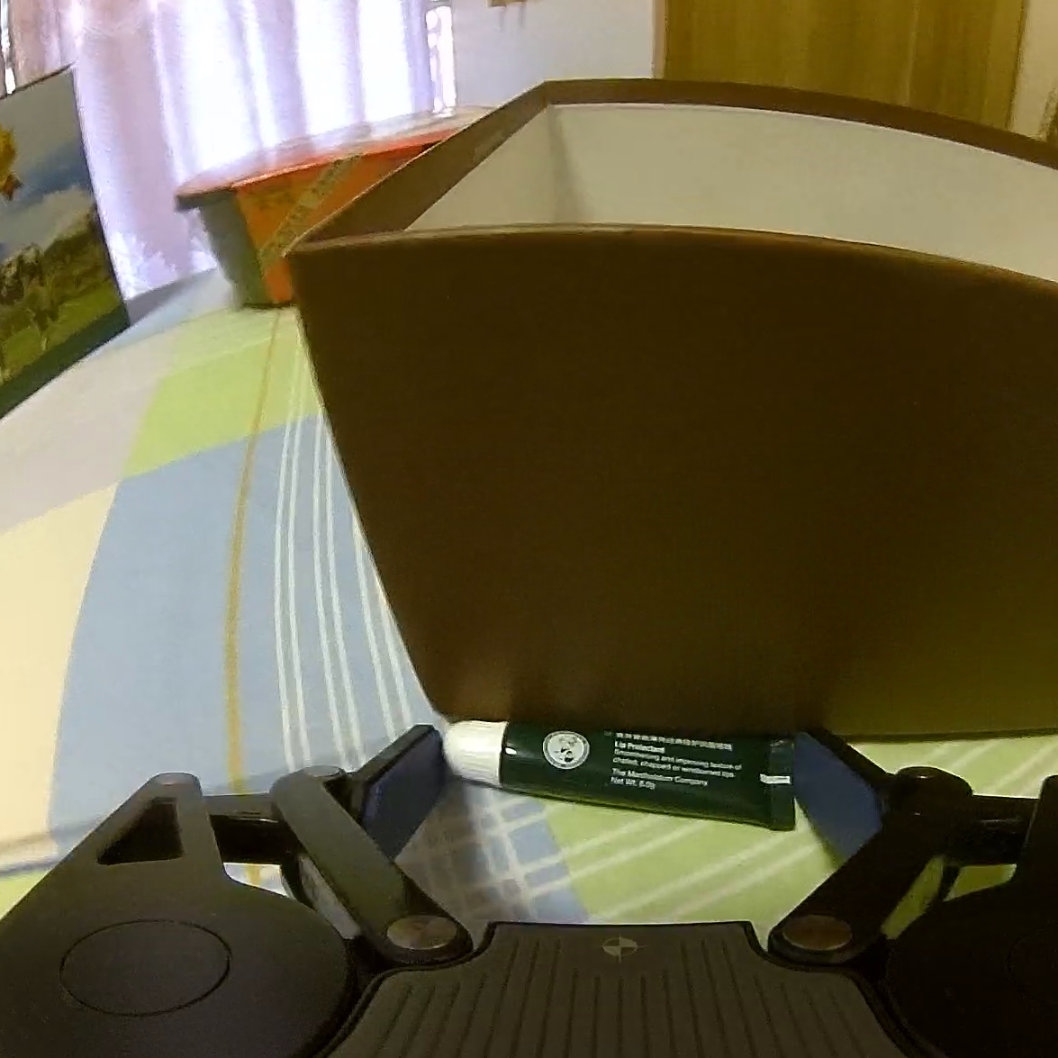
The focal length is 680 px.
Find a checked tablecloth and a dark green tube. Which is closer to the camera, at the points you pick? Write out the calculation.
Checked tablecloth: pixel (126, 531), depth ≈ 21.3 cm
Dark green tube: pixel (648, 776), depth ≈ 14.6 cm
Depths: 14.6 < 21.3
Closer to the camera: dark green tube
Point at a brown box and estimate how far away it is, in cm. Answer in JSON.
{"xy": [801, 459], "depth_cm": 9.6}
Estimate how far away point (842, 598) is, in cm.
11.8
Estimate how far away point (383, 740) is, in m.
0.160
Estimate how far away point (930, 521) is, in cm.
10.2
